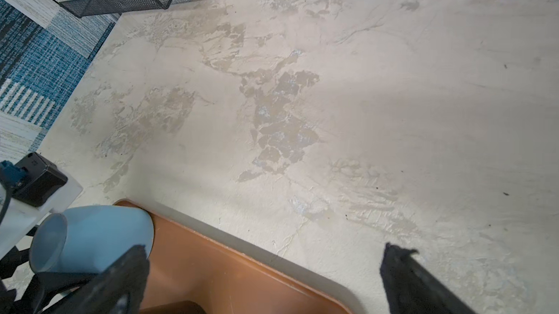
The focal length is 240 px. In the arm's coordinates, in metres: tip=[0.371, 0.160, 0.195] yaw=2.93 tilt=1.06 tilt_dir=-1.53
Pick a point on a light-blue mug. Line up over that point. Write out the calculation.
Light-blue mug: at (81, 238)
Going straight down, the gripper lands at: (336, 271)
Offset right in the picture ≈ -0.234 m
Offset up in the picture ≈ 0.029 m
Picture right, in the arm's axes = (cos(yaw), sin(yaw)) = (cos(2.93), sin(2.93)) = (-0.978, 0.210)
Picture up, in the arm's axes = (-sin(yaw), cos(yaw)) = (-0.210, -0.978)
Move = offset right · picture right + offset up · picture up = -0.234 · (-0.978, 0.210) + 0.029 · (-0.210, -0.978) = (0.223, -0.078) m
New position = tip + move = (0.371, 0.160) + (0.223, -0.078) = (0.594, 0.082) m
Distance to move = √(0.223² + (-0.078)²) = 0.236 m
Lined up already (within 0.02 m)? 0.236 ≥ 0.02, so no
